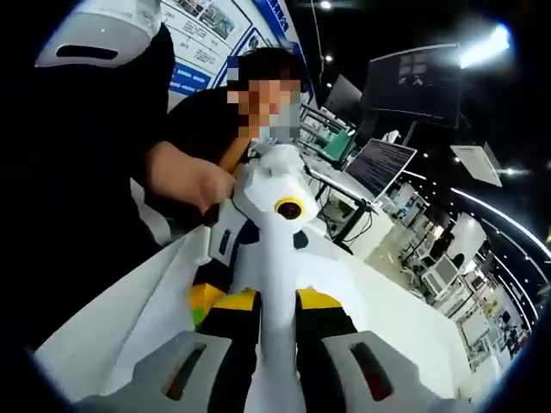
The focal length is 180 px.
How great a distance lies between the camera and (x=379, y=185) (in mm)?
533

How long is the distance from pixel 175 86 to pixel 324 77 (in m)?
4.003

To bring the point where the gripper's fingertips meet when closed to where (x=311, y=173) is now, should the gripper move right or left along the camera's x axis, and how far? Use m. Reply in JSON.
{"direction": "right", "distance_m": 0.088}

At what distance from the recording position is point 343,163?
1.351m

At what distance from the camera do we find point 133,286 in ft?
0.468

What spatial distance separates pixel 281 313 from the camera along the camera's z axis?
3.44 inches

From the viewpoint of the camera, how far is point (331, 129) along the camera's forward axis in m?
4.410

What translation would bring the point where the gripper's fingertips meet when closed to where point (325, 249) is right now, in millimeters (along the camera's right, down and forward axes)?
(114, 49, 318)

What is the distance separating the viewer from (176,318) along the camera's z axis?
14.6cm

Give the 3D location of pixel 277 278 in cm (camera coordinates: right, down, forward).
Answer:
(0.1, 4.0, 9.9)

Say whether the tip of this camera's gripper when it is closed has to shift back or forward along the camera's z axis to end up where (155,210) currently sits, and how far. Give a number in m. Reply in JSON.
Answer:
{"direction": "forward", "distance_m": 0.255}

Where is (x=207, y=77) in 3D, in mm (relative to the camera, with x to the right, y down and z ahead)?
(-661, -1286, 1329)

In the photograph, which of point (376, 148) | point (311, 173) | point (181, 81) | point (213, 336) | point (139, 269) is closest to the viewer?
point (213, 336)

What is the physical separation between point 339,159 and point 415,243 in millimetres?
3783

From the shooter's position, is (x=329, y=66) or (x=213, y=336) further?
(x=329, y=66)

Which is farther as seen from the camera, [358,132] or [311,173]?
[358,132]

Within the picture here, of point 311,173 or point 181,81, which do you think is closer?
point 311,173

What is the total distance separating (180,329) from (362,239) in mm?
1994

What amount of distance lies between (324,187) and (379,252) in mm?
2619

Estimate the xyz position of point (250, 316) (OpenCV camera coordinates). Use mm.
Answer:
(-12, 52, 77)

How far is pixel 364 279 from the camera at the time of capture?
41.1 cm

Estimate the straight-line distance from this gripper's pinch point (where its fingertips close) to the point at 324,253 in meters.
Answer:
0.327

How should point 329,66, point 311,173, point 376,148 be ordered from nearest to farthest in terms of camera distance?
point 311,173
point 376,148
point 329,66

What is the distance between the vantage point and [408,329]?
293mm

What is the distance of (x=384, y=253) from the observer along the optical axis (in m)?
3.257

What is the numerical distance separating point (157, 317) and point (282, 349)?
0.479ft

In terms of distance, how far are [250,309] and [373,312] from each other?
362mm
